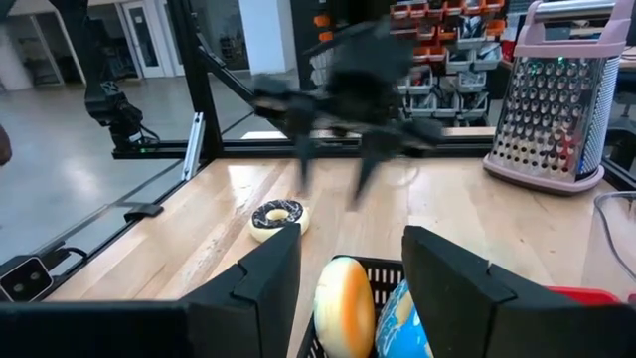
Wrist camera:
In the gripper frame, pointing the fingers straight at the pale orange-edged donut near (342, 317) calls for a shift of 0.007 m to the right and 0.126 m down.
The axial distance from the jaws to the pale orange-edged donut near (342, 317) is 0.094 m.
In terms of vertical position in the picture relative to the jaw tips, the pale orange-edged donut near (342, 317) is further down.
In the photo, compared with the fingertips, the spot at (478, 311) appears lower.
